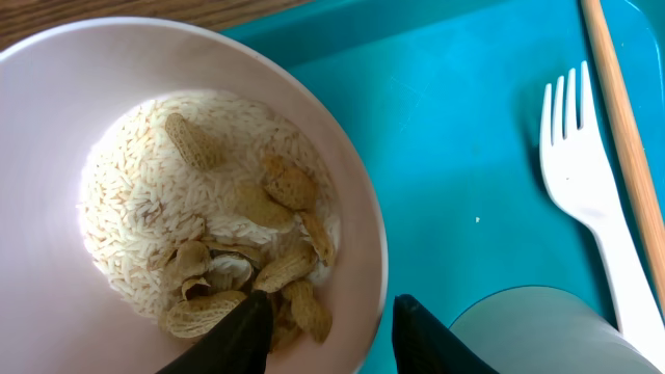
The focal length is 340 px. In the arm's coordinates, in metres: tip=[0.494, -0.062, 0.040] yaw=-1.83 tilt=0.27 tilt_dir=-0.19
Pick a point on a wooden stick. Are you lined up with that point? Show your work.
Wooden stick: at (615, 94)
Where the gripper would land: (331, 281)
Error right in the picture ≈ 0.099 m
Error up in the picture ≈ 0.063 m
Picture right, in the arm's axes = (cos(yaw), sin(yaw)) = (cos(-1.83), sin(-1.83)) = (-0.256, -0.967)
Picture up, in the arm's axes = (-sin(yaw), cos(yaw)) = (0.967, -0.256)
Move = error right × picture right + error up × picture up = 0.099 × (-0.256, -0.967) + 0.063 × (0.967, -0.256) = (0.036, -0.112) m
Target = tip + move = (0.494, -0.062) + (0.036, -0.112) = (0.530, -0.174) m
Length of the move = √(0.036² + (-0.112)²) = 0.118 m
Lined up (within 0.02 m)? 0.118 ≥ 0.02, so no
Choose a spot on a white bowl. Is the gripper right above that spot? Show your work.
White bowl: at (102, 63)
Where the gripper would land: (331, 281)
Error right in the picture ≈ -0.058 m
Error up in the picture ≈ 0.065 m
Picture right, in the arm's axes = (cos(yaw), sin(yaw)) = (cos(-1.83), sin(-1.83)) = (-0.256, -0.967)
Picture up, in the arm's axes = (-sin(yaw), cos(yaw)) = (0.967, -0.256)
Move = error right × picture right + error up × picture up = -0.058 × (-0.256, -0.967) + 0.065 × (0.967, -0.256) = (0.078, 0.039) m
Target = tip + move = (0.494, -0.062) + (0.078, 0.039) = (0.572, -0.023) m
Length of the move = √(0.078² + 0.039²) = 0.087 m
Lined up (within 0.02 m)? 0.087 ≥ 0.02, so no
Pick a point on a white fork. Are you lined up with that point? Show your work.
White fork: at (578, 177)
Where the gripper would land: (331, 281)
Error right in the picture ≈ 0.090 m
Error up in the picture ≈ 0.033 m
Picture right, in the arm's axes = (cos(yaw), sin(yaw)) = (cos(-1.83), sin(-1.83)) = (-0.256, -0.967)
Picture up, in the arm's axes = (-sin(yaw), cos(yaw)) = (0.967, -0.256)
Move = error right × picture right + error up × picture up = 0.090 × (-0.256, -0.967) + 0.033 × (0.967, -0.256) = (0.009, -0.095) m
Target = tip + move = (0.494, -0.062) + (0.009, -0.095) = (0.503, -0.157) m
Length of the move = √(0.009² + (-0.095)²) = 0.095 m
Lined up (within 0.02 m)? 0.095 ≥ 0.02, so no
